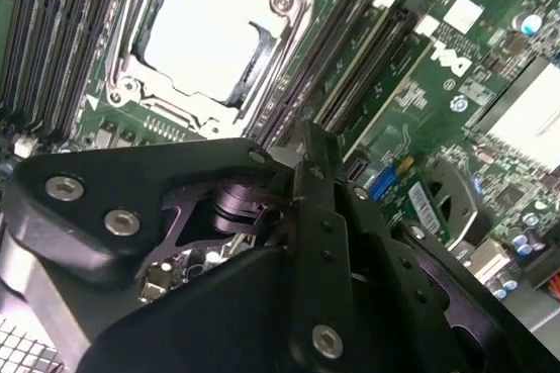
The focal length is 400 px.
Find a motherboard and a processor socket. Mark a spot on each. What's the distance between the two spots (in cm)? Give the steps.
Motherboard: at (448, 49), depth ≈ 18.3 cm
Processor socket: at (217, 25), depth ≈ 17.4 cm
Difference in the image plane ≈ 10.4 cm
Depth difference = 18.3 − 17.4 = 0.9 cm
Distance = √(difference in the image plane² + depth difference²) = √(10.4² + 0.9²) = 10.4 cm
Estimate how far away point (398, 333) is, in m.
0.078
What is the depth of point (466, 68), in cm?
18.7
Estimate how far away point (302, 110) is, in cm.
19.9
